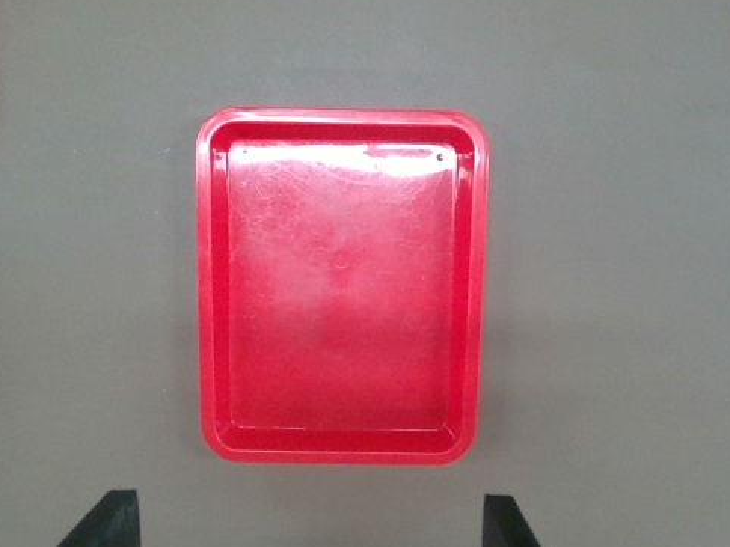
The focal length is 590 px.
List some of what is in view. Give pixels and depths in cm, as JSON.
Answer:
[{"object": "plain red rectangular plastic tray", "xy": [213, 293], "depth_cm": 54.2}]

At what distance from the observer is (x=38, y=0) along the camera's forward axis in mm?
541

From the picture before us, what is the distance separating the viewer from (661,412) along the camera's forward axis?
58.7 centimetres

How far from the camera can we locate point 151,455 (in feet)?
1.907

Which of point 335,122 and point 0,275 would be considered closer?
point 335,122

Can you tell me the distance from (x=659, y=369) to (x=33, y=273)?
2.059 ft

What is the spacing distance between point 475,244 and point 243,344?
0.244m

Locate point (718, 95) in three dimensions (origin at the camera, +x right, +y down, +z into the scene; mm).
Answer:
(334, -168, 560)

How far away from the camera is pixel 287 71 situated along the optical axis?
0.551 metres

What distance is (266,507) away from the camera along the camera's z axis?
0.588 metres

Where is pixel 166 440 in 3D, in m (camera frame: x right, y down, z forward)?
(-0.201, 0.170, 0.580)

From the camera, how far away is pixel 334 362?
0.575 metres

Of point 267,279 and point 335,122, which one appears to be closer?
point 335,122

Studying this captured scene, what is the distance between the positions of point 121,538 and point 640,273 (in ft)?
1.805

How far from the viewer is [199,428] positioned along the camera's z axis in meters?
0.580

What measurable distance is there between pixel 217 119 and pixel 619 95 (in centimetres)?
37.4

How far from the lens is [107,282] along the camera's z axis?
1.854 ft
